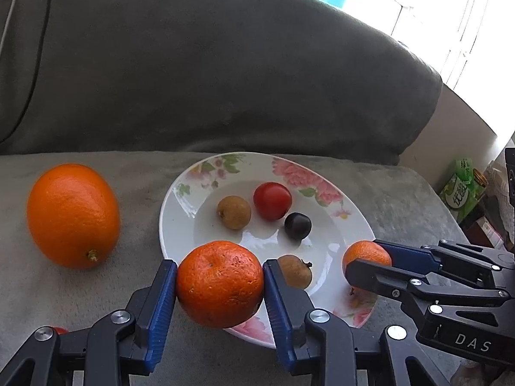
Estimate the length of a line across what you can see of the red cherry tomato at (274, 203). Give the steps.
True span ≈ 3.2 cm
Opposite edges: (264, 183), (281, 217)
Span in the image = sqrt((281 - 264)^2 + (217 - 183)^2) = 38 px
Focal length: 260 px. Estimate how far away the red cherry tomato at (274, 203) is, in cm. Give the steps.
Depth = focal length * true span / span in the image = 260 * 3.2 / 38 = 21.9 cm
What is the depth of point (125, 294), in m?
0.156
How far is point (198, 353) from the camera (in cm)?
14.0
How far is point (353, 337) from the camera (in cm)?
6.9
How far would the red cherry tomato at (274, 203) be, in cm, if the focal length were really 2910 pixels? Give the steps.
Depth = focal length * true span / span in the image = 2910 * 3.2 / 38 = 245.1 cm
